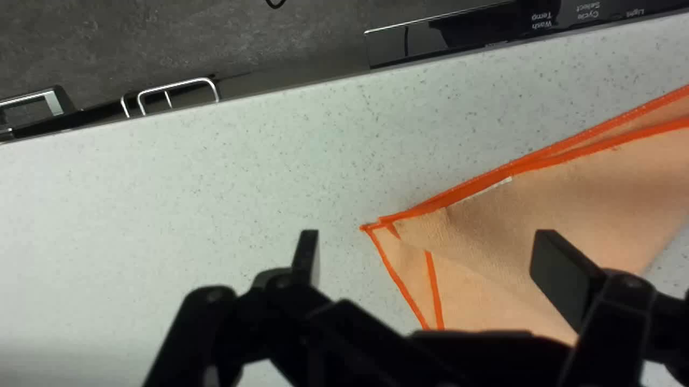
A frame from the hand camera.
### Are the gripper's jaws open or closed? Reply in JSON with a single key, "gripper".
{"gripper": "open"}

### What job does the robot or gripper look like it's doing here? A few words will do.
Probably folding or picking up a cloth

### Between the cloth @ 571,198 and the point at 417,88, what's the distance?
130 millimetres

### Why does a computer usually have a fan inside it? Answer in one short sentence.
The fan moves air over hot parts to keep them from overheating.

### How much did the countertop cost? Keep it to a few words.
Can't tell from the photo

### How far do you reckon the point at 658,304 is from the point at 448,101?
188 millimetres

